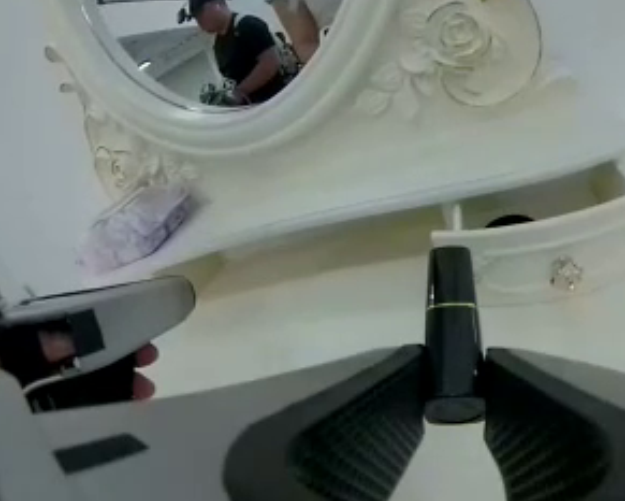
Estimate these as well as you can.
Q: So how far away from us is the black tube at [452, 291] in this picture?
Options: 30mm | 59mm | 229mm | 117mm
A: 117mm
Q: what is distance of pixel [396, 426] to the camera
Options: 164mm | 97mm
A: 97mm
Q: Camera distance of pixel [282, 130]?
Options: 562mm | 368mm
A: 368mm
Q: quick check: pixel [535, 456] or pixel [437, 355] closer to cam?
Options: pixel [437, 355] | pixel [535, 456]
A: pixel [535, 456]
Q: How far is it from the black tube at [452, 291] over to pixel [471, 220]?
Options: 1256mm | 628mm | 314mm | 157mm
A: 157mm
Q: Do you think pixel [471, 220] or pixel [606, 216] is closer to the camera?
Options: pixel [606, 216] | pixel [471, 220]
A: pixel [606, 216]
Q: Next, the distance between pixel [282, 130] and pixel [437, 355].
Options: 322mm | 168mm
A: 322mm
